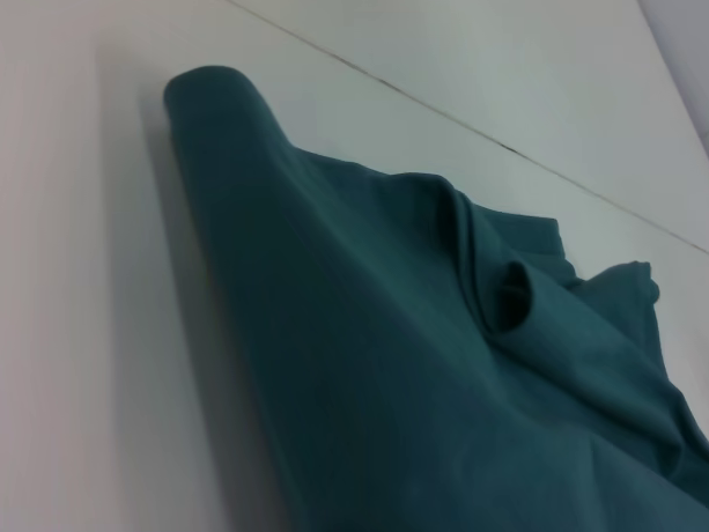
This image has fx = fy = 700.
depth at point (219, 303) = 22.4 cm
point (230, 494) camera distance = 19.6 cm
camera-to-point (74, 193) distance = 20.7 cm
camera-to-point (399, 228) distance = 30.8 cm
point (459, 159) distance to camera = 38.8 cm
